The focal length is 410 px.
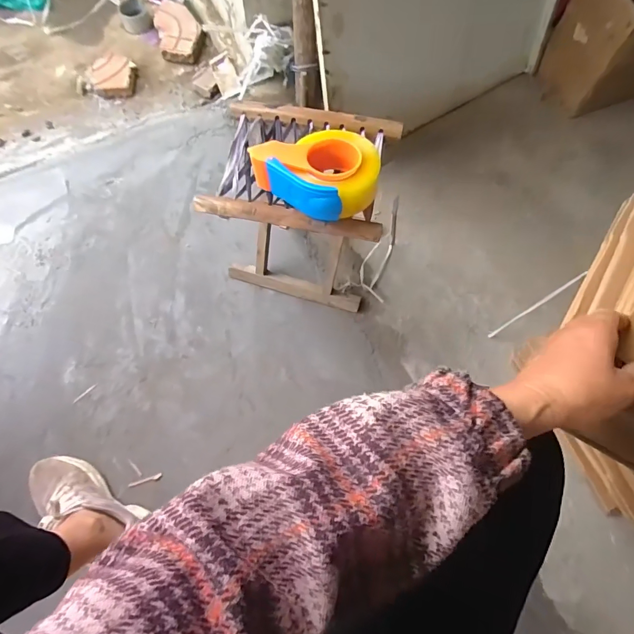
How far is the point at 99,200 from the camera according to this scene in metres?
0.910

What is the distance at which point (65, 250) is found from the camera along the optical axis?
88.7 centimetres

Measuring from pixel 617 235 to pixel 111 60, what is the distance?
1.234 metres

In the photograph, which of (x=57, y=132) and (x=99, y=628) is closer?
(x=99, y=628)

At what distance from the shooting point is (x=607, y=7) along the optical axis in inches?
31.51

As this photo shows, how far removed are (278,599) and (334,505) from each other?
0.051 m

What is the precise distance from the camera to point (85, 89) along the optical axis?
42.88 inches

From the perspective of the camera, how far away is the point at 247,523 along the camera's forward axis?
0.702 feet

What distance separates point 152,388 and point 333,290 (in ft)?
1.305

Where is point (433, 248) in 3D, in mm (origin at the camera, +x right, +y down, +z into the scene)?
(248, -146, 867)

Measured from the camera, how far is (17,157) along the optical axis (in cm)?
99.6

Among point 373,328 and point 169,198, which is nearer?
point 373,328

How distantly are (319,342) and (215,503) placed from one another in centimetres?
59.7

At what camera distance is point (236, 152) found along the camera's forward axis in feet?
2.140

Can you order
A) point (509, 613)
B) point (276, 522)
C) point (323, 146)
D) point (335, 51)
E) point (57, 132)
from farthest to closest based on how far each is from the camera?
1. point (57, 132)
2. point (335, 51)
3. point (323, 146)
4. point (509, 613)
5. point (276, 522)

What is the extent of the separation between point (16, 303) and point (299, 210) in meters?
0.657

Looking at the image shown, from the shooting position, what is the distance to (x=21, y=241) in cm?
89.1

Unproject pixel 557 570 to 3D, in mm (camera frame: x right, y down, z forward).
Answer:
(387, 408, 655)

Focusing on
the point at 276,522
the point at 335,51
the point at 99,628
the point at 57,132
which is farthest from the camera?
the point at 57,132

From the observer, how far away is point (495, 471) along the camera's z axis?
0.246 metres

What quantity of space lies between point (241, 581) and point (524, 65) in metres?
1.226

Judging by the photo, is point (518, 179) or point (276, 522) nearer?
point (276, 522)

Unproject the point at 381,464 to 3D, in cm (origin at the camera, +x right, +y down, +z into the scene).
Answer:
(3.6, 8.2, 22.8)
